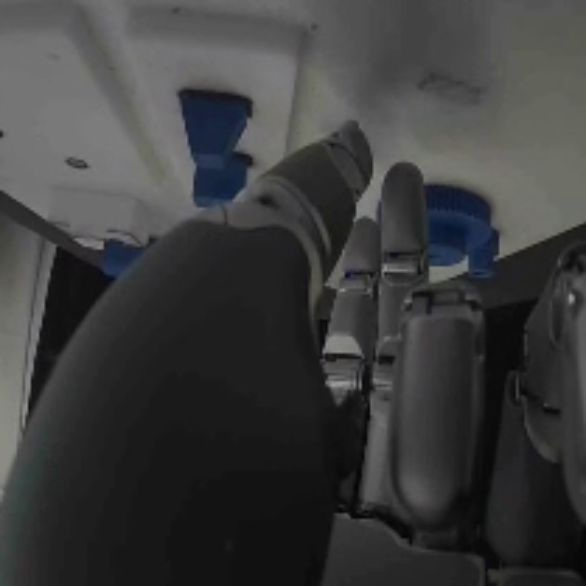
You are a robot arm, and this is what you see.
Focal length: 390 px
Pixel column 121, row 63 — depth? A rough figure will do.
108 millimetres

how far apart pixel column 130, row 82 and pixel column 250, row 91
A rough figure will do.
48 millimetres

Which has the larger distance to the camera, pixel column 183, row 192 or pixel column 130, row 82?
pixel column 183, row 192

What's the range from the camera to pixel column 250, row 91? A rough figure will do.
106 millimetres

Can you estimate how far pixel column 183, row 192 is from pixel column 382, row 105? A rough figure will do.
132 millimetres

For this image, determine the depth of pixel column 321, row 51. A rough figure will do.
99 millimetres

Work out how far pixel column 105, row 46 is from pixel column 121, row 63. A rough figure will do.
9 millimetres

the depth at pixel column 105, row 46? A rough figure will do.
100 millimetres

